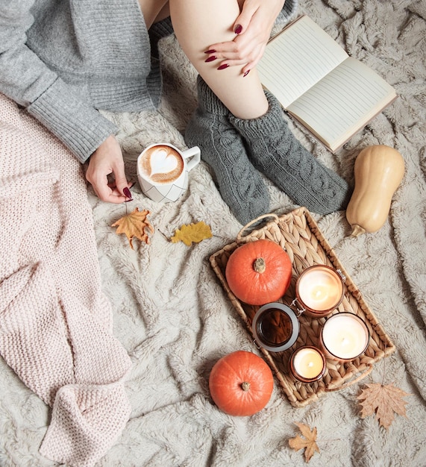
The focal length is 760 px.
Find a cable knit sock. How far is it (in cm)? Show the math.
Position in the image: (227, 157)
Opposite edges: (197, 79), (255, 216)
Size in the image = √((255 − 197)² + (216 − 79)²) = 149 px
Real size ≈ 26.8 cm
Distance from the camera = focal length × real size / size in the image = 760 × 26.8 / 149 = 136.7 cm
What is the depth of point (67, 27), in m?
1.24
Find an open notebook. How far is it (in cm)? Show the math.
Position in the image: (321, 83)
Opposite edges: (271, 39), (368, 121)
Size in the image = √((368 − 271)² + (121 − 39)²) = 127 px
Real size ≈ 24.3 cm
Distance from the camera = focal length × real size / size in the image = 760 × 24.3 / 127 = 145.4 cm
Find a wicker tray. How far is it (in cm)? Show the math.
Position in the image: (302, 258)
Opposite edges: (268, 215), (344, 386)
Size in the image = √((344 − 268)² + (386 − 215)²) = 187 px
Real size ≈ 32.3 cm
Distance from the camera = focal length × real size / size in the image = 760 × 32.3 / 187 = 131.3 cm
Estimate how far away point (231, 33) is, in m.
1.19
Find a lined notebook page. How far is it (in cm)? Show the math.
Position in the image: (342, 101)
Opposite edges: (304, 124), (382, 79)
Size in the image = √((382 − 304)² + (124 − 79)²) = 90 px
Real size ≈ 17.0 cm
Distance from the camera = focal length × real size / size in the image = 760 × 17.0 / 90 = 143.6 cm
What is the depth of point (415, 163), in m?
1.44
